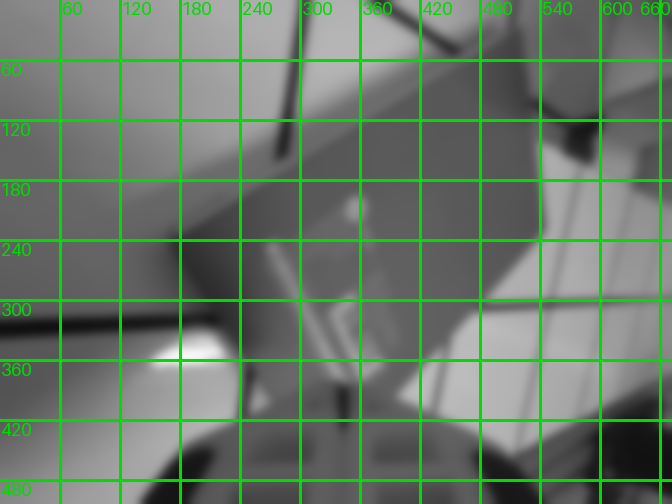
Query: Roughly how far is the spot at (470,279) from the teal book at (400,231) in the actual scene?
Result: Roughly 4.8 cm in a straight line.
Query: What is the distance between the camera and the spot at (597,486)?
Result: 37.2 cm.
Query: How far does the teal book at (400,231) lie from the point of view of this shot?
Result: 13.3 cm from the camera.
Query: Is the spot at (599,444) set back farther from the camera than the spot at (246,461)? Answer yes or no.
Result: yes
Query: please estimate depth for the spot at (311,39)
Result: 11.6 cm or so.
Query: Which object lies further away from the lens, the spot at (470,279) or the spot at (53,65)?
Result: The spot at (470,279) is farther.
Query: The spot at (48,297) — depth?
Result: Depth: 8.8 cm.
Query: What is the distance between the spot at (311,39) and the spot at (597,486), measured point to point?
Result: About 44.6 cm.
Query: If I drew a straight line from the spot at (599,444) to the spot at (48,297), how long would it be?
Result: Close to 43.9 cm.
